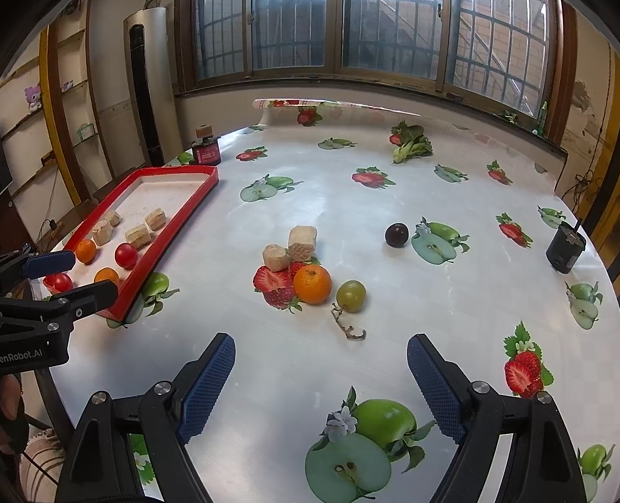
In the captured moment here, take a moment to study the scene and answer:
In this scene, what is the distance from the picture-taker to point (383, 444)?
5.15 inches

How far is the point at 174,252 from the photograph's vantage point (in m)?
0.283

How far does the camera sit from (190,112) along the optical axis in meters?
1.731

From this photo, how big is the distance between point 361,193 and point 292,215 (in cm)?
11.8

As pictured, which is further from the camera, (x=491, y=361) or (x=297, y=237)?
(x=297, y=237)

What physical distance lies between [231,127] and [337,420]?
198.2 centimetres

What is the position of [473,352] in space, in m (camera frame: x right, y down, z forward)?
(0.147, 0.089, 0.178)

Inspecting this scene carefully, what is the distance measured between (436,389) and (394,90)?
142.4 centimetres

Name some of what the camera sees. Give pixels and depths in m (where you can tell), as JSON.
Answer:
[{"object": "leafy vegetable", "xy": [411, 145], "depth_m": 0.491}, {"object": "black cup", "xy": [564, 253]}, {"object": "round table", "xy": [354, 215], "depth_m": 0.328}, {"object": "bare stem", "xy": [348, 328], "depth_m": 0.204}, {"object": "red jar", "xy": [206, 149], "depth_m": 0.448}]

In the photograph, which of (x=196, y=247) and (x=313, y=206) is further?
(x=313, y=206)

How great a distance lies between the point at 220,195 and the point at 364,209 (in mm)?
226

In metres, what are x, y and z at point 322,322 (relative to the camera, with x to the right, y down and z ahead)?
(0.011, 0.061, 0.211)

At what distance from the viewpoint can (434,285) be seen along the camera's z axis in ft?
0.780

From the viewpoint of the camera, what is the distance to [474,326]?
0.648 ft

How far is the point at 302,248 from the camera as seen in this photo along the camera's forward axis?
25.1 centimetres

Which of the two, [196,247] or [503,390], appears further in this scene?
[196,247]

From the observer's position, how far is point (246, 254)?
0.905ft

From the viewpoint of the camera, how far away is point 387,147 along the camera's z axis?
21.56 inches
